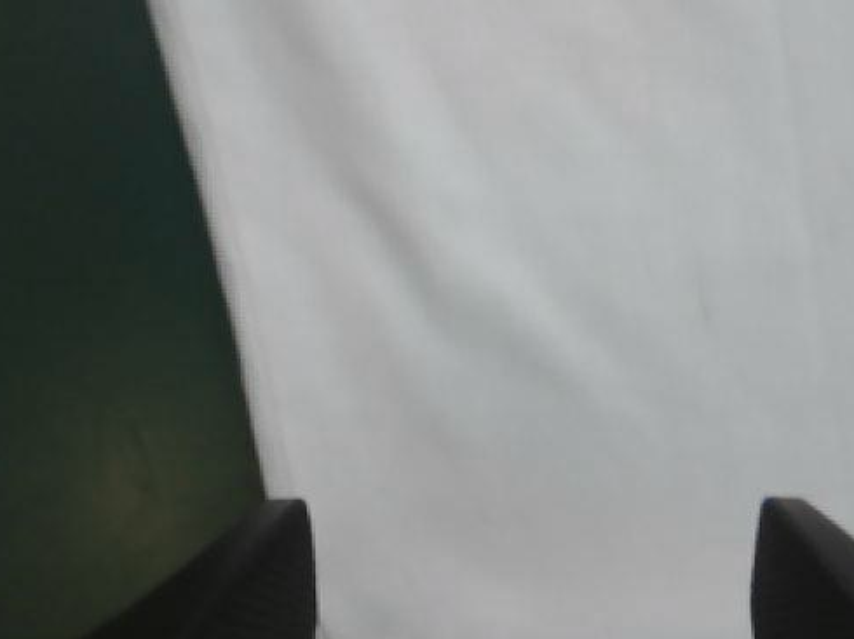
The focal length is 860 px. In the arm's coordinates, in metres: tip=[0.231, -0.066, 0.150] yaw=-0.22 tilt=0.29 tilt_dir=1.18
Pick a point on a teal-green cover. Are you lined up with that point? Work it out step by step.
Teal-green cover: pixel (86, 309)
Where the gripper would land: (519, 438)
Error right in the picture ≈ -0.096 m
Error up in the picture ≈ 0.034 m
Picture right, in the arm's axes = (cos(yaw), sin(yaw)) = (cos(-0.22), sin(-0.22)) = (0.976, -0.218)
Picture up, in the arm's axes = (-sin(yaw), cos(yaw)) = (0.218, 0.976)
Move = error right × picture right + error up × picture up = -0.096 × (0.976, -0.218) + 0.034 × (0.218, 0.976) = (-0.086, 0.054) m
Target = tip + move = (0.231, -0.066) + (-0.086, 0.054) = (0.145, -0.012) m
Distance to move = √((-0.086)² + 0.054²) = 0.102 m
Lined up (within 0.02 m)? 0.102 ≥ 0.02, so no
